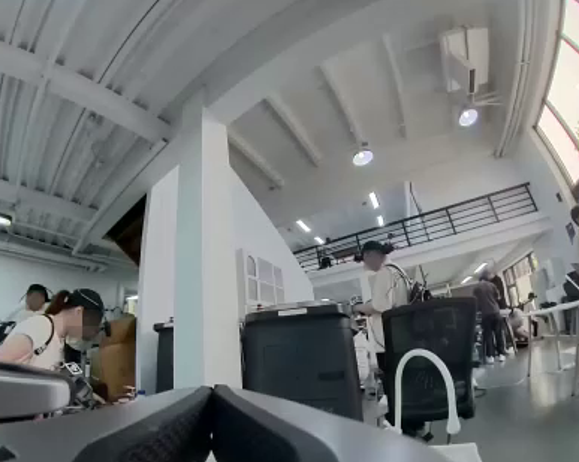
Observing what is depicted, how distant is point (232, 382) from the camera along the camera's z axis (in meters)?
0.824

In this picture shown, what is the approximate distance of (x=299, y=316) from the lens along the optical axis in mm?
989

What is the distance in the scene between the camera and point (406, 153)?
235.46 inches

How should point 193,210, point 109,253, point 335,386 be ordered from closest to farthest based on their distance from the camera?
point 335,386 → point 193,210 → point 109,253

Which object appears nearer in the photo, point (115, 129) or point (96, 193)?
point (115, 129)

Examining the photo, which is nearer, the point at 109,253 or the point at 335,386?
the point at 335,386

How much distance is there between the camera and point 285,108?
16.731 feet

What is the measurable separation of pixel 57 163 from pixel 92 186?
0.488 metres

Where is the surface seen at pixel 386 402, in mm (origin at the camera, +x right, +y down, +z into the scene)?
(567, 844, 988)

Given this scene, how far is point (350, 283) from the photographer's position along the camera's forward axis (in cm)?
567.5

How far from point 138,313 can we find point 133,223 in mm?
1538

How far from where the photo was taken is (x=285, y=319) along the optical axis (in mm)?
1021

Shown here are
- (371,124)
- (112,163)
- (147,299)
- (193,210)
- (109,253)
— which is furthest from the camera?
(371,124)

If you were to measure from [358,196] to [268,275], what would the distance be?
14.707ft

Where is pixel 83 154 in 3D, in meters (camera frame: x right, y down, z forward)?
(-1.911, -0.871, 1.615)

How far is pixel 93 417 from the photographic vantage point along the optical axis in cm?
3.8

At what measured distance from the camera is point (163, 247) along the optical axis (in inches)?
72.19

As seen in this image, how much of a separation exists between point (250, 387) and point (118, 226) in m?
2.756

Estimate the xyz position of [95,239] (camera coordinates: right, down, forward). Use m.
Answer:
(-2.751, 0.011, 2.490)

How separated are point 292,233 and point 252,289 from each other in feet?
16.059

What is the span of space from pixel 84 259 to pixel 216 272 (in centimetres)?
352.0

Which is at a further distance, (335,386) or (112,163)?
(112,163)

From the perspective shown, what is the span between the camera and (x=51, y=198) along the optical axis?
1.822 metres
